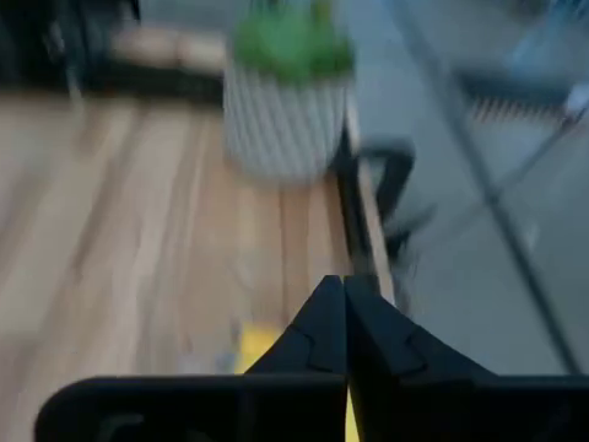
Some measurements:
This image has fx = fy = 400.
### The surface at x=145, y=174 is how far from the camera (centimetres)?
around 41.5 cm

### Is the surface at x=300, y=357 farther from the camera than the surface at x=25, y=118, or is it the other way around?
the surface at x=25, y=118

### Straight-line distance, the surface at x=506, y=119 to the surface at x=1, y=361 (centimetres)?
around 247.1 cm

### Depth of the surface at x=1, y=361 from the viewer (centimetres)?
around 28.8 cm

